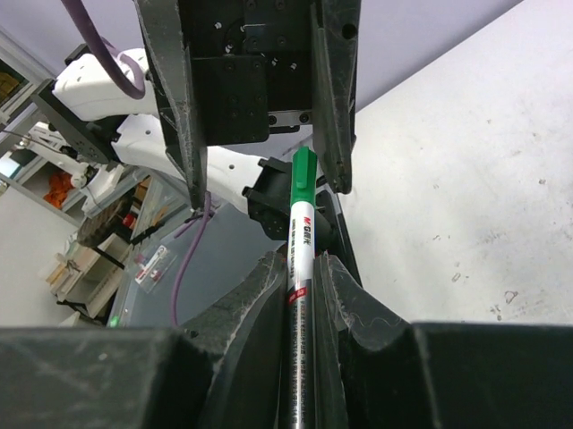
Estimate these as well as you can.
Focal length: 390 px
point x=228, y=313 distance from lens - 8.5 centimeters
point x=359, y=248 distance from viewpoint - 53.5 centimeters
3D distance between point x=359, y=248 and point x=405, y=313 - 12.8 centimeters
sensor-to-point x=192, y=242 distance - 84.0 centimeters
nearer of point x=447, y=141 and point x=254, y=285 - point x=254, y=285
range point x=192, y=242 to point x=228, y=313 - 77.8 centimeters
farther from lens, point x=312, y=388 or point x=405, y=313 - point x=405, y=313
